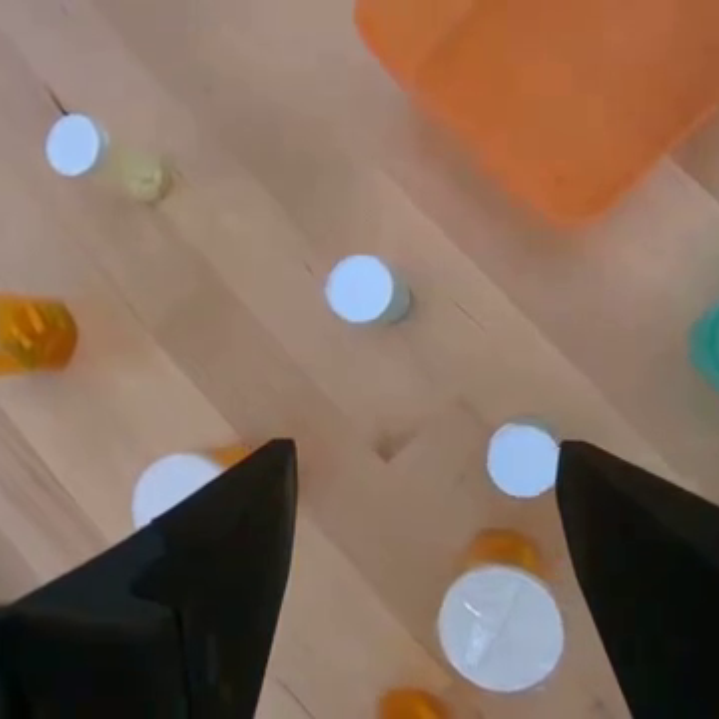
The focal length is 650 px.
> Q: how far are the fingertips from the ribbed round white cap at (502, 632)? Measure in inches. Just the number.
6.1
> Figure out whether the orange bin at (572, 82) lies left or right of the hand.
right
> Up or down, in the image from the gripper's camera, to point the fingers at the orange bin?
up
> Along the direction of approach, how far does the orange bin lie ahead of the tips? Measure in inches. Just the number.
8.8
